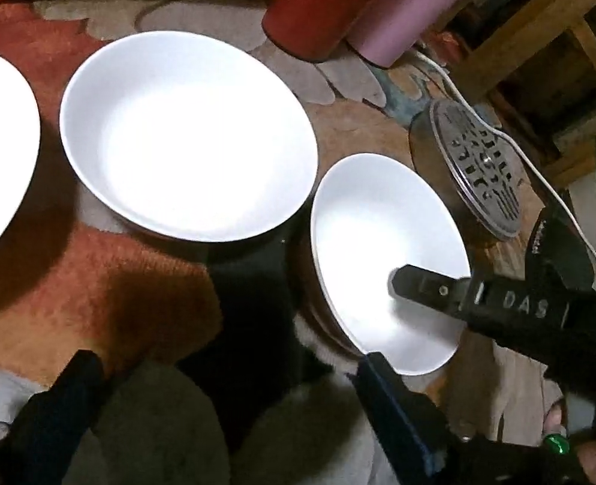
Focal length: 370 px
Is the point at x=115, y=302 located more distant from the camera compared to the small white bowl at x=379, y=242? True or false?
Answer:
false
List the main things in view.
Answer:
There are white bowls, a red cylinder, a pink cylinder, a round container with a patterned openwork lid, a pale cable and black gripper parts on a colourful patterned surface.
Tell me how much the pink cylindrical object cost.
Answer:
I can't tell what the pink cylindrical object cost from the photo.
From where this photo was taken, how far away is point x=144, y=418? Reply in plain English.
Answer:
The camera sees point x=144, y=418 at a depth of 0.131 m.
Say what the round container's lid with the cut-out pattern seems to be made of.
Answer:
Apparently metal
